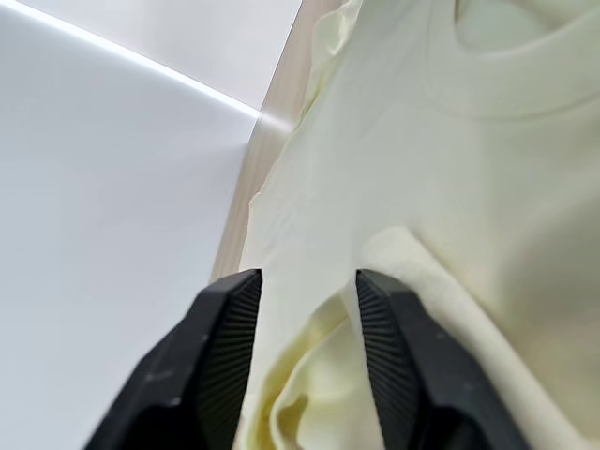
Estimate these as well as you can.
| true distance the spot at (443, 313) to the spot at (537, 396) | 3 cm |
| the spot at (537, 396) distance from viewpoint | 6 cm |
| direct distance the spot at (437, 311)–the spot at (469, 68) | 10 cm |
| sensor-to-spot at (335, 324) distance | 14 cm |
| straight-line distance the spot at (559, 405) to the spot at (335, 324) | 9 cm |
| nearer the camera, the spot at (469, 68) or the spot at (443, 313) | The spot at (443, 313) |
